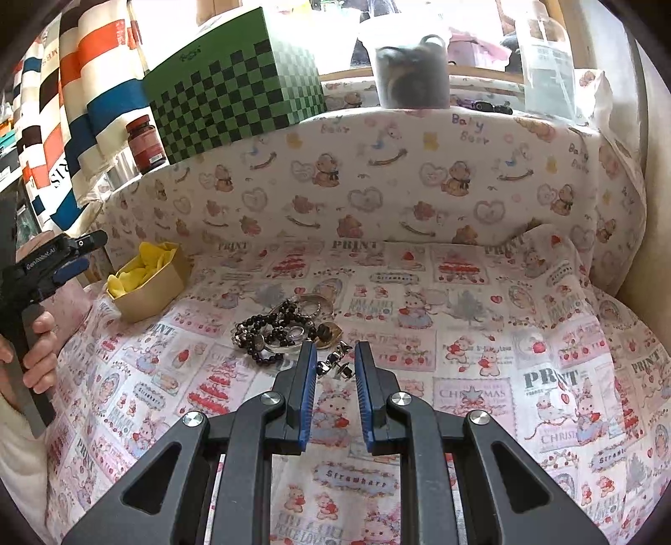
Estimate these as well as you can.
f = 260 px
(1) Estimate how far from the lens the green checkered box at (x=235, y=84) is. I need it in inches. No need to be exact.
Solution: 7in.
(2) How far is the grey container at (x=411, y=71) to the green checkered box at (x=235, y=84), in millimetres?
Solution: 166mm.
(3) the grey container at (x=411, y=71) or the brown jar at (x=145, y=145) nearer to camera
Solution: The grey container.
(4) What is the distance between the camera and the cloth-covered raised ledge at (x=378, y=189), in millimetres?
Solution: 247mm.
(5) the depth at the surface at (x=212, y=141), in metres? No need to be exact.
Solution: 0.22m.
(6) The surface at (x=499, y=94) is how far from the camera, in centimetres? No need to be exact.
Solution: 22cm.
